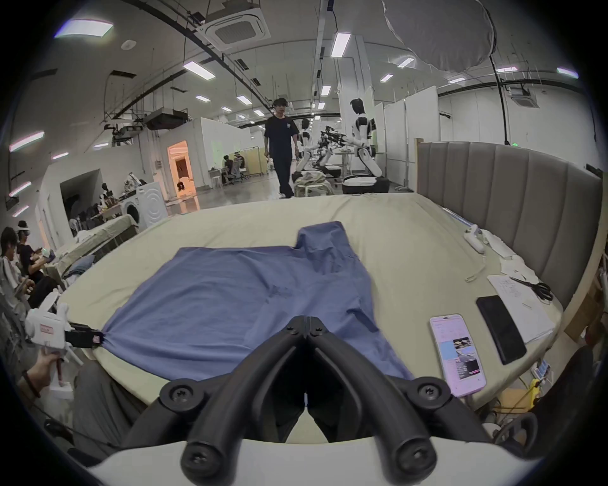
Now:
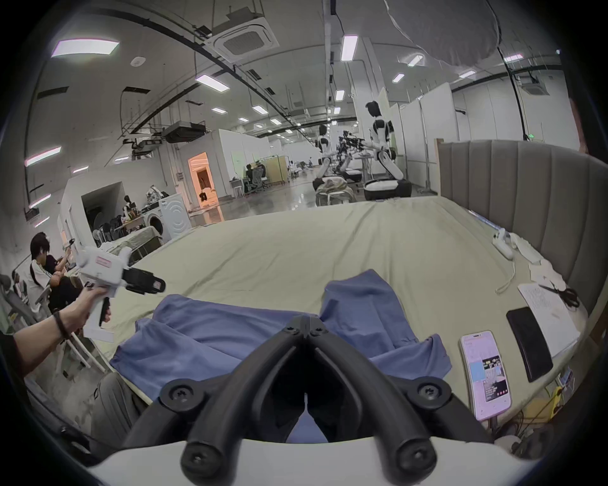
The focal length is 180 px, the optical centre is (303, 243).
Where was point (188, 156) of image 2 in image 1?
[168, 144]
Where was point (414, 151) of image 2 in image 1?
[395, 150]
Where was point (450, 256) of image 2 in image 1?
[422, 247]
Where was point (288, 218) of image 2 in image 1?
[265, 208]
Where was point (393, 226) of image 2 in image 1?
[367, 218]
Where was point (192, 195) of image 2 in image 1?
[169, 184]
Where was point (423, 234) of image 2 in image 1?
[397, 226]
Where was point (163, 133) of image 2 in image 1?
[144, 120]
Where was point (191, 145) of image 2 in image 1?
[172, 133]
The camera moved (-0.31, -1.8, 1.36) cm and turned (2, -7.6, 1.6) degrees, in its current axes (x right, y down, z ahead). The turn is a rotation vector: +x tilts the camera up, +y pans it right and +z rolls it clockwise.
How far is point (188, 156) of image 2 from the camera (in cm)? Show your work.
In image 1: (168, 144)
Lens distortion: too large to triangulate
Depth by eye ≈ 624.3 cm
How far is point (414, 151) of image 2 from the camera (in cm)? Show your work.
In image 1: (395, 150)
Lens distortion: too large to triangulate
Depth by eye ≈ 293.2 cm
